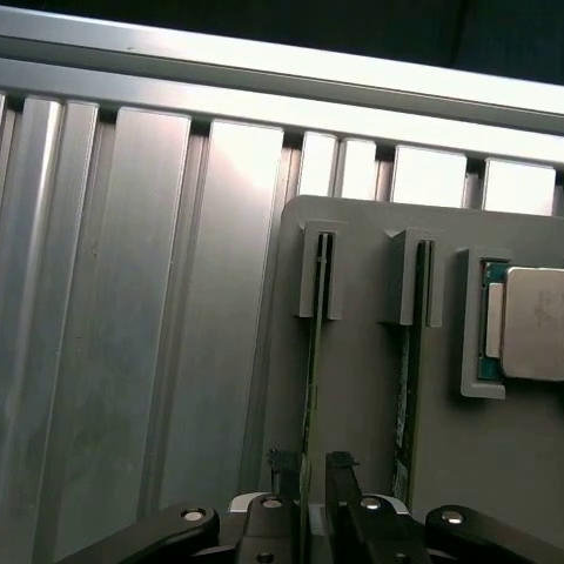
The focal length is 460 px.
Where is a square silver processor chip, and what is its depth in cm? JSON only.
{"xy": [552, 304], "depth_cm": 17.5}
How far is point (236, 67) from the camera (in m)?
0.198
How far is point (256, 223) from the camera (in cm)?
19.6
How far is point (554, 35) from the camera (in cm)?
111.2
